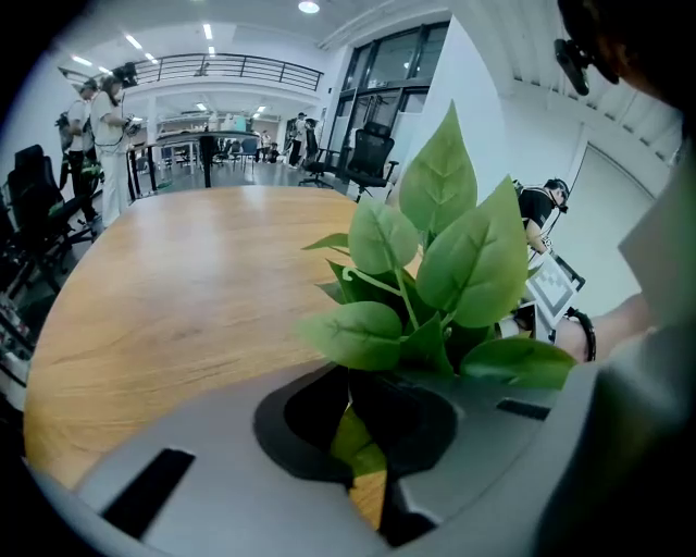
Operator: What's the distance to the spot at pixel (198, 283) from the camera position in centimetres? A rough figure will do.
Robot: 21
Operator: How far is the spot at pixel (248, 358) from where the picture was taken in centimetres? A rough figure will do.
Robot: 16
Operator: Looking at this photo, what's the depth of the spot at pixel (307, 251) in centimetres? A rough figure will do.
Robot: 36
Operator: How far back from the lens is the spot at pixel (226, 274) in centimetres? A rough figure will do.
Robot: 25
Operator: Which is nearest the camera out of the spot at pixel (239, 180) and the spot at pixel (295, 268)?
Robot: spot at pixel (295, 268)
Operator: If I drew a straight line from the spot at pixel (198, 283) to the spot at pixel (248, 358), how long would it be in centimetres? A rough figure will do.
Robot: 16
